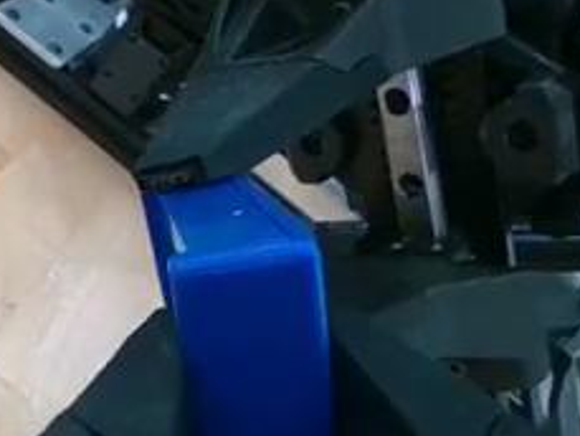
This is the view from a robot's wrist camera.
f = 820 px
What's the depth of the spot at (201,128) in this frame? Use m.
The spot at (201,128) appears at a camera distance of 0.133 m.
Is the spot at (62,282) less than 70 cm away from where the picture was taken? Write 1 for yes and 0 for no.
1
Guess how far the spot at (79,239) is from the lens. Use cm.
Looking through the camera, the spot at (79,239) is about 38.7 cm away.
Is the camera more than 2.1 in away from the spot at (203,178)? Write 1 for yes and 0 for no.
1
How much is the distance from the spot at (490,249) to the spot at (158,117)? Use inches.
The segment joining the spot at (490,249) and the spot at (158,117) has a length of 12.7 in.
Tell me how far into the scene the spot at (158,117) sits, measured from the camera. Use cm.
The estimated depth of the spot at (158,117) from the camera is 48.2 cm.
